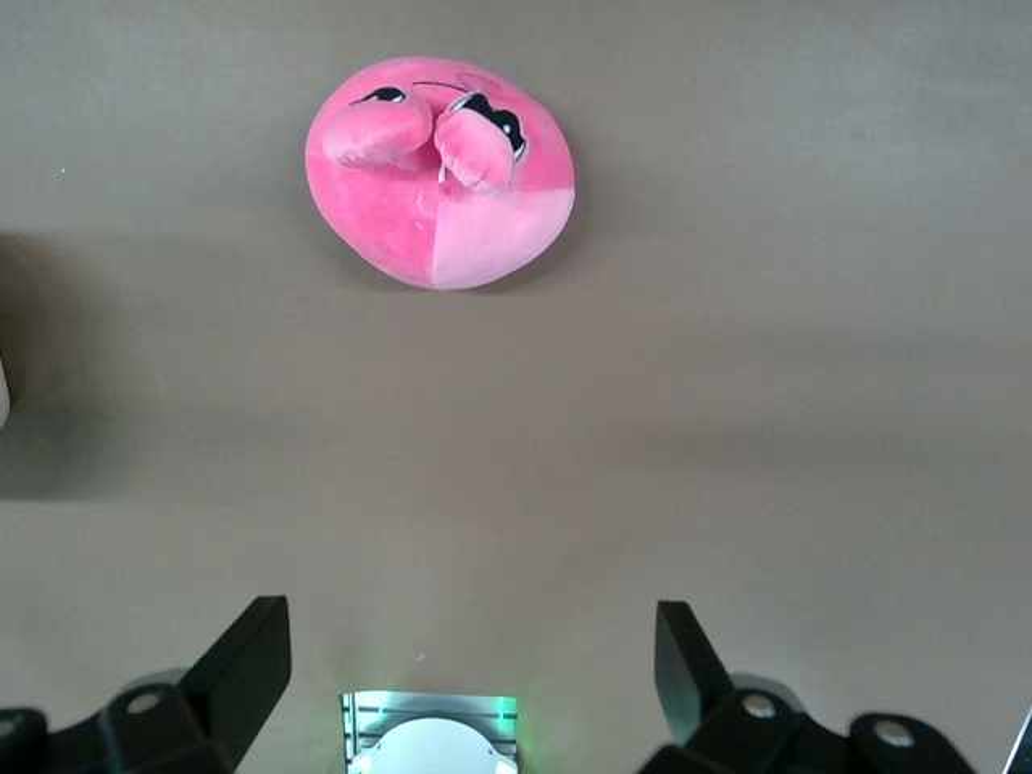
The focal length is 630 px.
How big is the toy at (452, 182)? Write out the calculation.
Physical size ≈ 16.7 cm
Opposite edges: (349, 79), (531, 261)
Size in pixels = √((531 - 349)² + (261 - 79)²) = 257 px
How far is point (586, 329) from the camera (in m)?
0.554
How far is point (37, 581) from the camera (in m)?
0.644
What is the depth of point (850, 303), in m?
0.545
